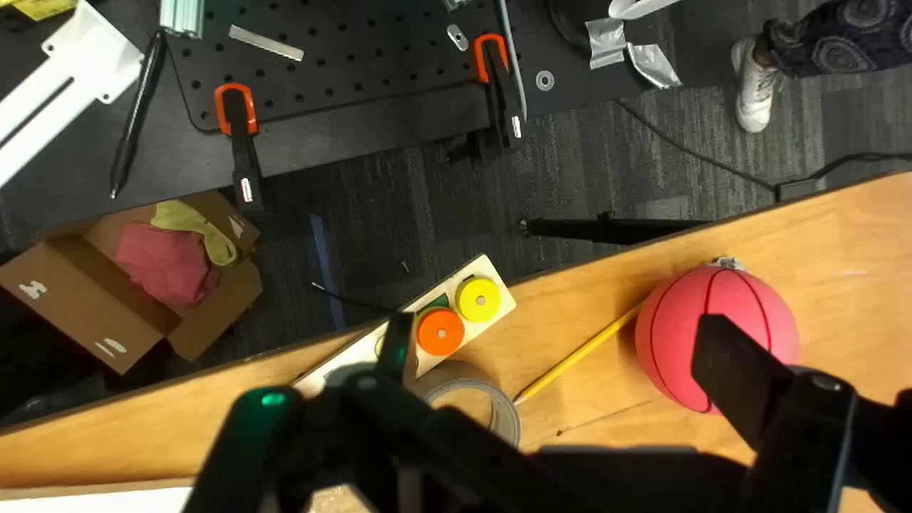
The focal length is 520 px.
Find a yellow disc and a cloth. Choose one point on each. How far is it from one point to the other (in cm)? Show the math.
Yellow disc: pixel (479, 293), depth ≈ 41.3 cm
Cloth: pixel (175, 218), depth ≈ 109.6 cm
Difference across the image ≈ 62.0 cm
Depth difference = 109.6 - 41.3 = 68.3 cm
Straight-line distance = √(difference across the image² + depth difference²) = √(62.0² + 68.3²) = 92.2 cm
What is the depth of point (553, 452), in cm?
9.9
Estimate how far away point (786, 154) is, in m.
1.57
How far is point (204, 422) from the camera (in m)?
0.39
